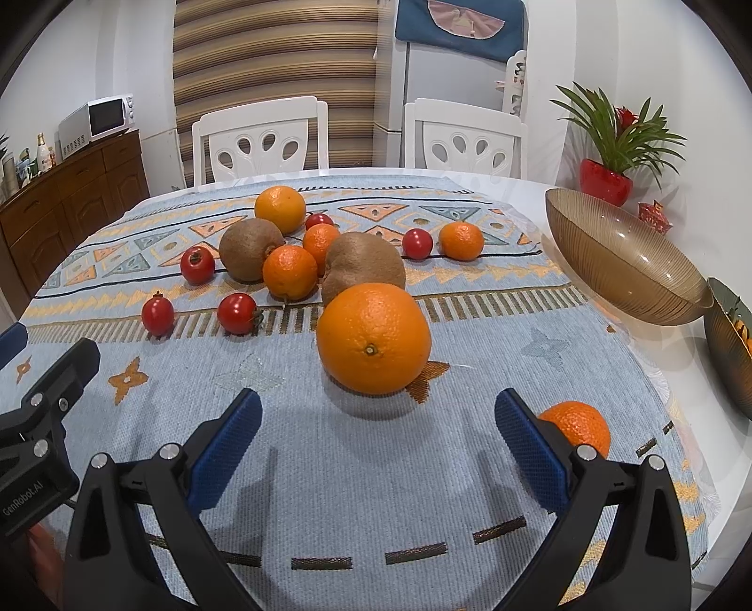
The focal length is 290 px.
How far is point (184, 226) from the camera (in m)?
0.312
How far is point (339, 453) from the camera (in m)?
0.130
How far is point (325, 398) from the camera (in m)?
0.155
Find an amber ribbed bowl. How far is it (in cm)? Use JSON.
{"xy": [622, 266], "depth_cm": 18.4}
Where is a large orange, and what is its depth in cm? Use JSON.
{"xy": [372, 332], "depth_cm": 12.7}
